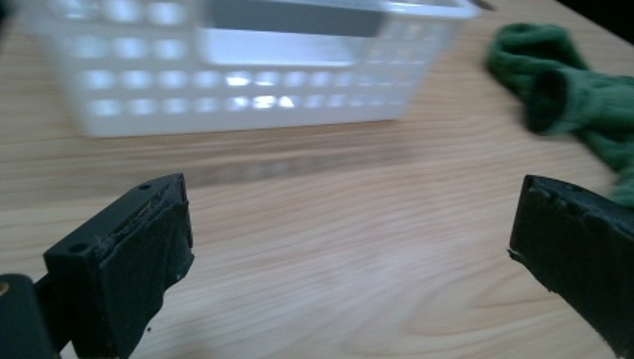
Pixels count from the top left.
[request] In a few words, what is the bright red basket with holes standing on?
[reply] The basket is white, on a wooden surface.
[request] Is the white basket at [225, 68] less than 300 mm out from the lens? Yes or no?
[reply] Yes
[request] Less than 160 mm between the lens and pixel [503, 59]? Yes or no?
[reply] No
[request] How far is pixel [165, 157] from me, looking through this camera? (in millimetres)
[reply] Approx. 169 mm
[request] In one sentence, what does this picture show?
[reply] A gripper with two black fingers is over a light wooden surface, with a white perforated basket and a crumpled green cloth-like item beyond it.
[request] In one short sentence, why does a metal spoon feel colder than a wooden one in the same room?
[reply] Metal conducts heat away from your hand faster than wood does.
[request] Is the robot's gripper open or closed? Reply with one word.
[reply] Open
